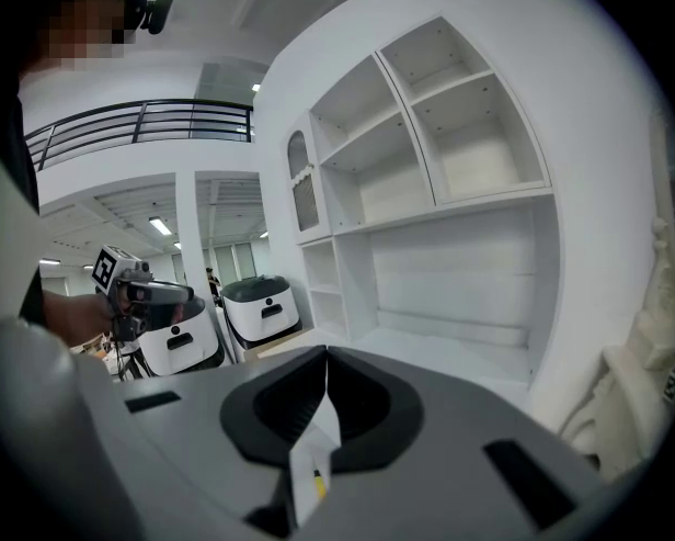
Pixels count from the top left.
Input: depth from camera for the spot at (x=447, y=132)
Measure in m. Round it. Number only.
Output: 0.44
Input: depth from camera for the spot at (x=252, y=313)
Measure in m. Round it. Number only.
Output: 1.05
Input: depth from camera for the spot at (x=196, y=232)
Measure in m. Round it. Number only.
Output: 1.32
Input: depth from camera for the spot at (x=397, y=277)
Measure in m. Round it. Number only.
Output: 0.77
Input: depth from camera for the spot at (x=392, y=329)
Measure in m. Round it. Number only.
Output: 0.79
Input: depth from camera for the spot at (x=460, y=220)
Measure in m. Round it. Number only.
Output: 0.52
